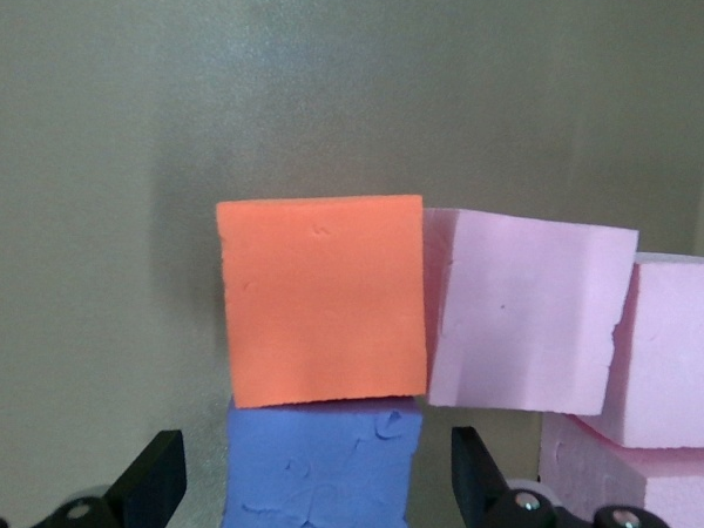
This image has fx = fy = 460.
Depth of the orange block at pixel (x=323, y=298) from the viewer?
Roughly 132 millimeters

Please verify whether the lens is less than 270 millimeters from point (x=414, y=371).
Yes

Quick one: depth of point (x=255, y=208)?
Roughly 128 millimeters

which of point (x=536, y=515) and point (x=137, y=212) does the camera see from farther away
Point (x=137, y=212)

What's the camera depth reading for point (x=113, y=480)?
Roughly 194 millimeters

